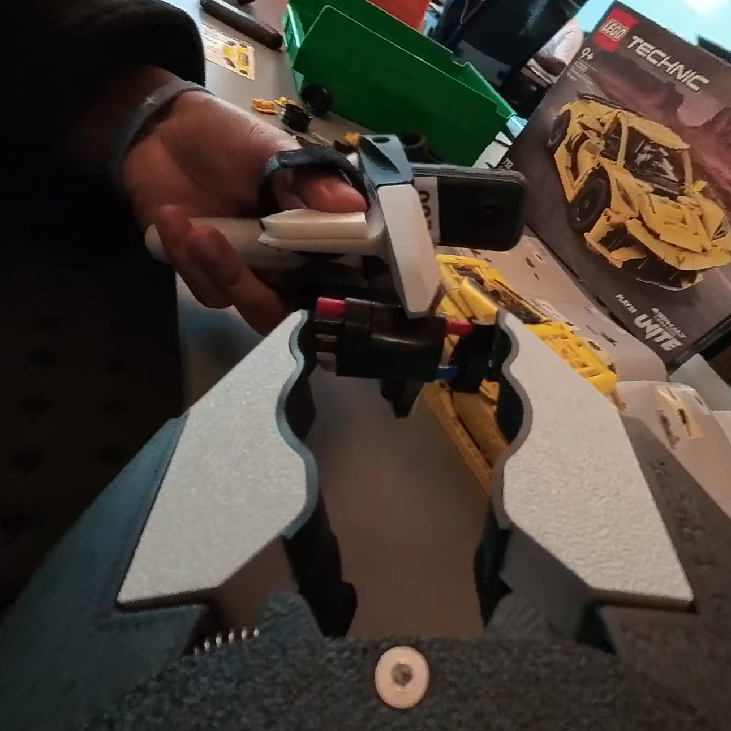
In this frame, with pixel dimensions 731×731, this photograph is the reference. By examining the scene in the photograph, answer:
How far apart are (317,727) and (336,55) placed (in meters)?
0.628

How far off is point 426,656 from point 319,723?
0.042ft

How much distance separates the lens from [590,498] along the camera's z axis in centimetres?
7.1

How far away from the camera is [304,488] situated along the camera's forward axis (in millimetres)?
78

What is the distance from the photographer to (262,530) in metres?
0.072

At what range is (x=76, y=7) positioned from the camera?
0.217 m

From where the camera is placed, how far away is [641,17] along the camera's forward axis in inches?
20.19

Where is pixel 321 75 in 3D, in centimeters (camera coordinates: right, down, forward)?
(-4.8, -34.6, 55.2)

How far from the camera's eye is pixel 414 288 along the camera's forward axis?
13.3cm

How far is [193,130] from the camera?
22.0cm

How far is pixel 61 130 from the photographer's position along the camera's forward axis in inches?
9.32

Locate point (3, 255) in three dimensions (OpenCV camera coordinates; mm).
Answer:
(-153, -47, 213)

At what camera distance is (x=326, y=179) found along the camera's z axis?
171 millimetres

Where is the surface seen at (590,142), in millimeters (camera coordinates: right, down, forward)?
(296, -289, 562)
